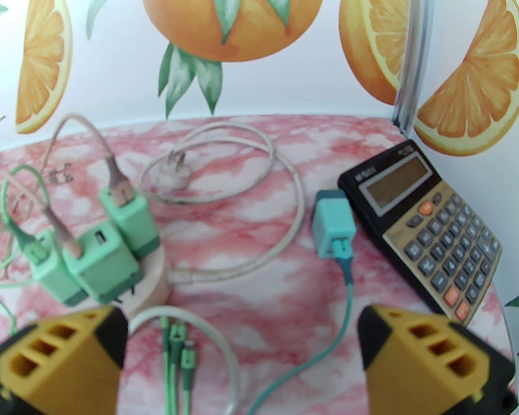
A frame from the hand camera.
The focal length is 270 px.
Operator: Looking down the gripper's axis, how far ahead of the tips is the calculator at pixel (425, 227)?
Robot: 10.9 centimetres.
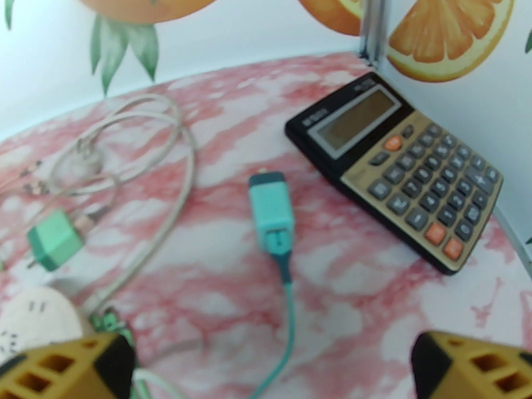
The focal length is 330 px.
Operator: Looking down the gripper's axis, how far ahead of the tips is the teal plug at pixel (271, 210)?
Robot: 13.3 centimetres.
